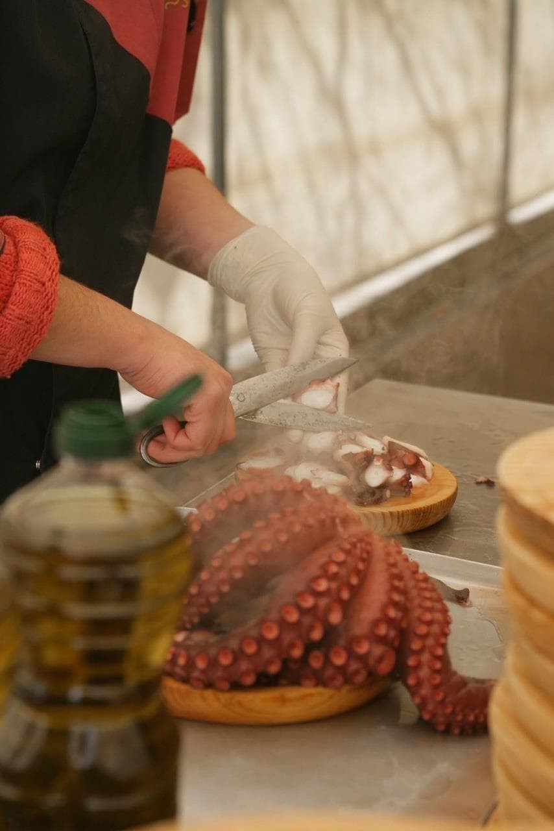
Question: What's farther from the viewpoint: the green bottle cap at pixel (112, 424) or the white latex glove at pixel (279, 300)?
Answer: white latex glove

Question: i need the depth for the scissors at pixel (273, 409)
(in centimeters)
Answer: 141.2

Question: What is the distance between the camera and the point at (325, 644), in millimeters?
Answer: 956

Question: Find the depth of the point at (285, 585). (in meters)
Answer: 0.940

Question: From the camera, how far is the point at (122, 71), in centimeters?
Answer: 142.9

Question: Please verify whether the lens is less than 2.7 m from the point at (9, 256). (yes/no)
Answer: Yes

